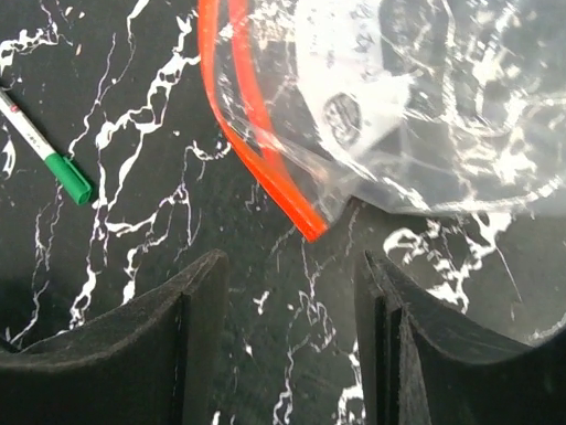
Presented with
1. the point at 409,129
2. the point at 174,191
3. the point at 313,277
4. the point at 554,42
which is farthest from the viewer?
the point at 174,191

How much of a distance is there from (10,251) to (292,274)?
0.753 feet

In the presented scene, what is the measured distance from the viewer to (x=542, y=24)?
0.244 m

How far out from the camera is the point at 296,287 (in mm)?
305

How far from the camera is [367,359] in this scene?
130mm

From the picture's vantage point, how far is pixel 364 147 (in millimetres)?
225

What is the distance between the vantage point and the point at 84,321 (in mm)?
364

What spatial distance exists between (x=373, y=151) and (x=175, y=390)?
15.7 cm

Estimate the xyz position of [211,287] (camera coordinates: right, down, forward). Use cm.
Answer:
(-1.9, 2.0, 13.2)

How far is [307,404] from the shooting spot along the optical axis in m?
0.310

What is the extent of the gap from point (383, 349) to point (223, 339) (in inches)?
9.45

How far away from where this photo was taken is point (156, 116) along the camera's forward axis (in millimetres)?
327

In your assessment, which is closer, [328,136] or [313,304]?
[328,136]

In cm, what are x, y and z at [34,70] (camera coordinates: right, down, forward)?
(-18.0, -10.4, 35.8)

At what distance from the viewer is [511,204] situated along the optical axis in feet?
0.844

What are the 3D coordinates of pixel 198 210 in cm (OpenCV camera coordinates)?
(-5.6, -0.2, 32.3)

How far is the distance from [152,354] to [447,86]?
0.235 meters

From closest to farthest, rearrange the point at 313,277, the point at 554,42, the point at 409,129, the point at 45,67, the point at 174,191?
1. the point at 409,129
2. the point at 554,42
3. the point at 313,277
4. the point at 174,191
5. the point at 45,67

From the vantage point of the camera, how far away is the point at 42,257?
1.220ft

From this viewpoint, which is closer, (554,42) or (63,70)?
(554,42)

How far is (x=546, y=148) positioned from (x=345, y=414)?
0.654 feet

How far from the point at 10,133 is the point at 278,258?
230 millimetres

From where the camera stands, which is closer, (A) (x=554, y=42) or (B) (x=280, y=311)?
(A) (x=554, y=42)
